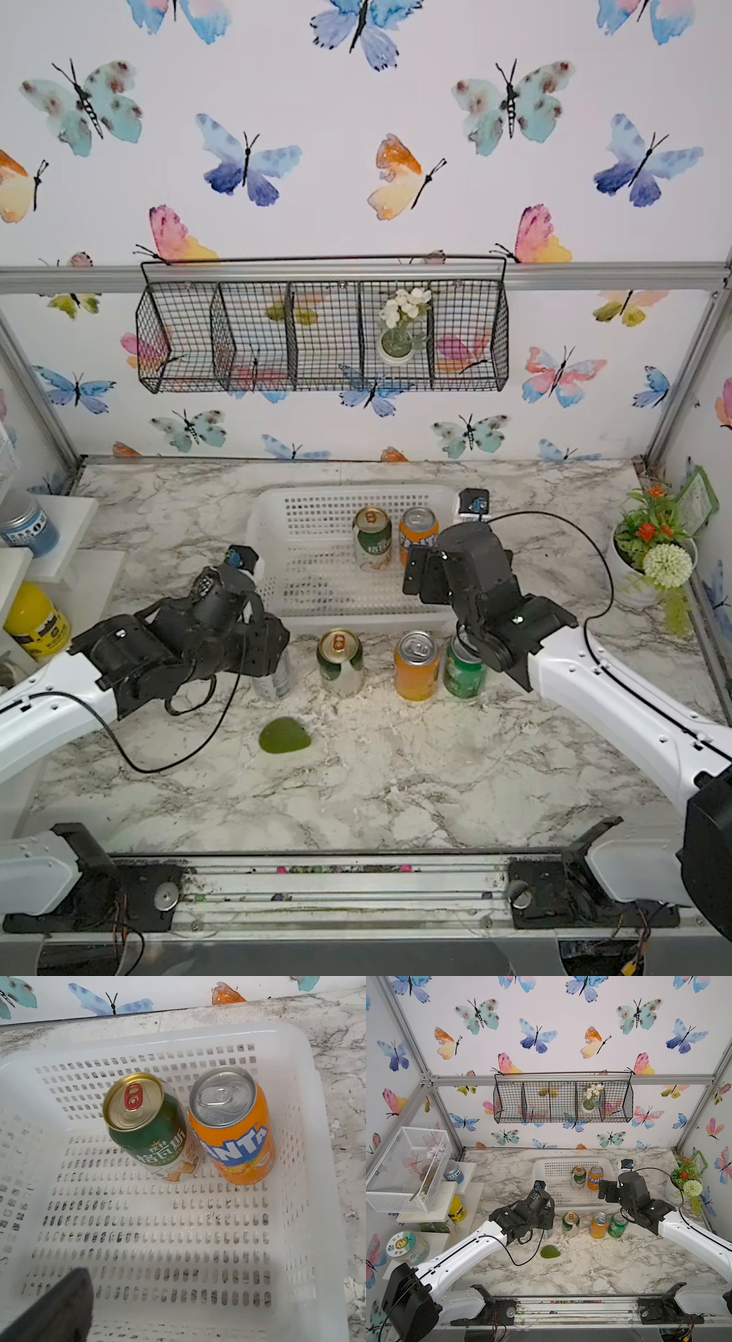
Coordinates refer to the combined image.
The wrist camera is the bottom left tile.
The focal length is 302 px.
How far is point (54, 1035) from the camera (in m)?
0.502
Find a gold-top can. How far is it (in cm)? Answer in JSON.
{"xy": [145, 1128], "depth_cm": 23.5}
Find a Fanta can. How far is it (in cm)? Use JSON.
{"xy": [234, 1137], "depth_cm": 22.5}
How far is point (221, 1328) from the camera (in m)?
0.247
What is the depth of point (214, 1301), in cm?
26.5
